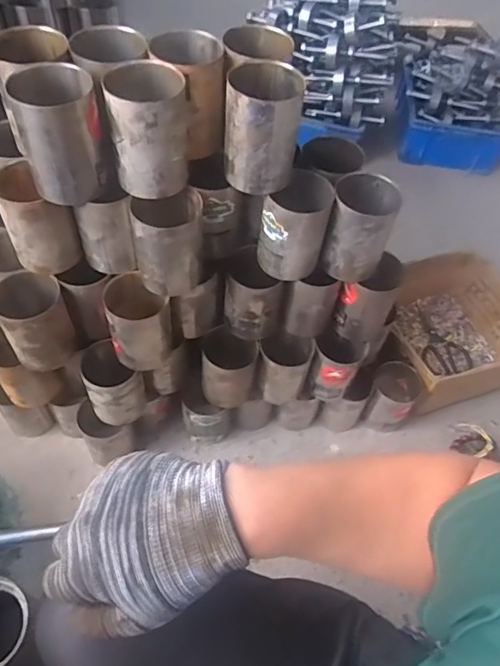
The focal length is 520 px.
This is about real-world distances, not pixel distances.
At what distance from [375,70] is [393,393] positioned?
2.946 ft

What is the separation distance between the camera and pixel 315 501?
359 millimetres

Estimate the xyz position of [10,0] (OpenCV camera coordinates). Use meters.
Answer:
(-0.477, -0.661, 1.031)

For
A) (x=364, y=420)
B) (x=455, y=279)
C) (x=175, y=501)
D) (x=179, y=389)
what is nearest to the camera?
(x=175, y=501)

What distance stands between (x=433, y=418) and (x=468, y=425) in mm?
66

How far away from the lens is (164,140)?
0.616 m

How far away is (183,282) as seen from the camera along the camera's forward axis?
0.735 metres

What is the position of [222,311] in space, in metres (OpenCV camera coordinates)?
(-0.045, -0.035, 0.842)

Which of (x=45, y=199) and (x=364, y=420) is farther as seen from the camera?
(x=364, y=420)

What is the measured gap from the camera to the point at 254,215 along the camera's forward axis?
76.8 cm

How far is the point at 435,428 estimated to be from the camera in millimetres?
1031

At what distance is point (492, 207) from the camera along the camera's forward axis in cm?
161.1

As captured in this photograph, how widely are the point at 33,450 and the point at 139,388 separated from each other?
0.942ft

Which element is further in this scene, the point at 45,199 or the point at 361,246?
the point at 361,246

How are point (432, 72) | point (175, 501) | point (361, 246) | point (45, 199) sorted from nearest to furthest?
point (175, 501) < point (45, 199) < point (361, 246) < point (432, 72)

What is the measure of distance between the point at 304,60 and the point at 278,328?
34.73 inches

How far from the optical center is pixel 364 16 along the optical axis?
133.7cm

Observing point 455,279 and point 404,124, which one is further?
point 404,124

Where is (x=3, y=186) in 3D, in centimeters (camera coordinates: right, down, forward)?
(-32.8, -19.5, 68.9)

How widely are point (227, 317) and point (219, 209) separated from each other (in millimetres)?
191

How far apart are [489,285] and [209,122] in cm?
78.0

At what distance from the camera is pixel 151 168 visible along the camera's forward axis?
62.4 cm

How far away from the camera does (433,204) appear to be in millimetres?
1691
